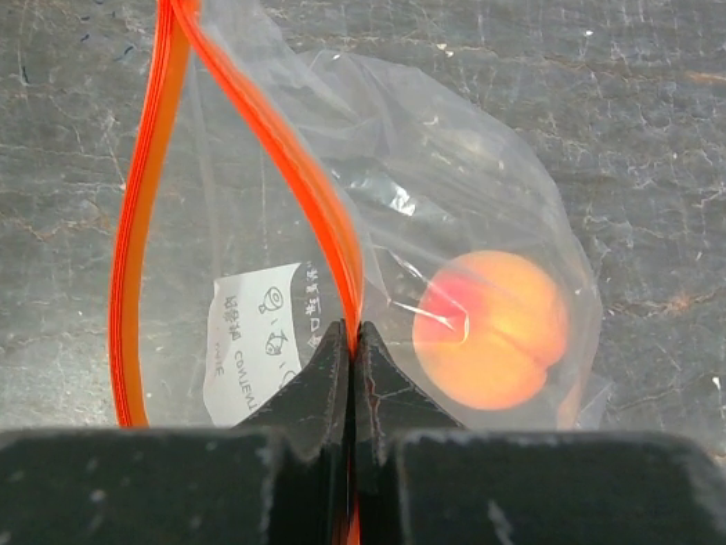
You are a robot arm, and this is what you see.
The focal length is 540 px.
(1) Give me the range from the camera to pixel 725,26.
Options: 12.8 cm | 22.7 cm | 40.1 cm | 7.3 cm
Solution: 40.1 cm
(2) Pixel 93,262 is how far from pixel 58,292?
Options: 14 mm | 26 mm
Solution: 26 mm
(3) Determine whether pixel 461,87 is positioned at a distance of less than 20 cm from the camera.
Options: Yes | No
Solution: No
